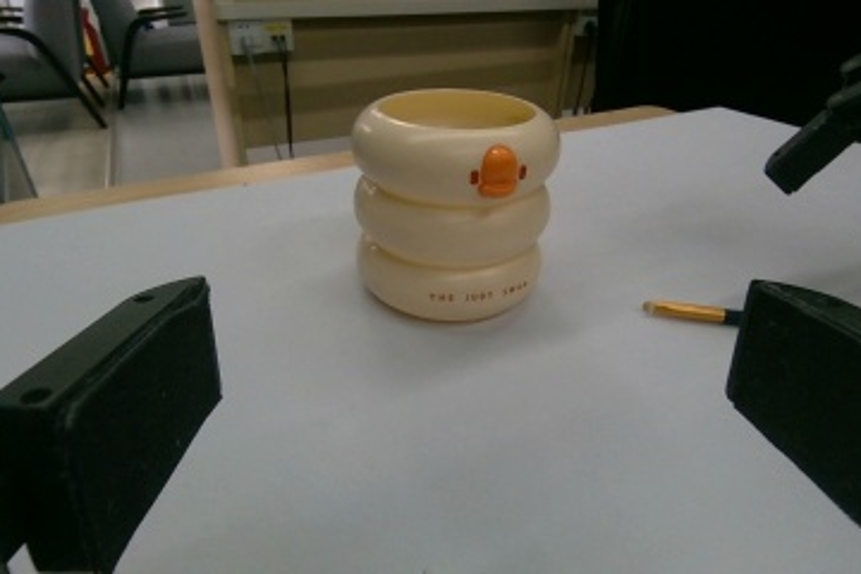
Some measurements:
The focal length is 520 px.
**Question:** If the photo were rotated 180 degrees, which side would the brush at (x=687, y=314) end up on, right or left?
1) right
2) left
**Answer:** 2

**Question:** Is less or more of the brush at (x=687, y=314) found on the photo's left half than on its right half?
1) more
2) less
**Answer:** 2

